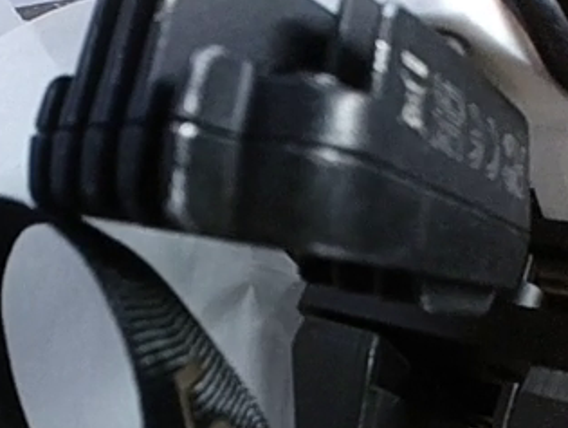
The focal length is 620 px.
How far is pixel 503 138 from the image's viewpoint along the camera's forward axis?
0.066 meters

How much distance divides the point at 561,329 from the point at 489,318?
13 mm

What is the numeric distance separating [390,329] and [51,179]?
2.96 inches

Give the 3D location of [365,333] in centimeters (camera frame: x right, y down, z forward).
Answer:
(1.5, 2.2, 11.1)

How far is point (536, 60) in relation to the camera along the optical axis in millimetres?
64

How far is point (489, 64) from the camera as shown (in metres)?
0.065

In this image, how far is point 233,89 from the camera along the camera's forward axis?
0.044m

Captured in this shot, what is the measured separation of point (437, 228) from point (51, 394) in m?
0.117

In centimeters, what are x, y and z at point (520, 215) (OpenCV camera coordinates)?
(2.8, 0.0, 6.9)

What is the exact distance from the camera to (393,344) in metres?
0.112

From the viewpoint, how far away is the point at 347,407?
10.7 centimetres

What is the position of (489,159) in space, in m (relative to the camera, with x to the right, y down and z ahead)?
(0.021, -0.006, 0.062)

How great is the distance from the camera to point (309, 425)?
11.0 cm

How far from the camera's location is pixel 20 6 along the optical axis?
0.554 meters

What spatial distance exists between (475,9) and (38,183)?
46mm

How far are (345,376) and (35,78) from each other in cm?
11.3

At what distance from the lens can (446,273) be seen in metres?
0.058
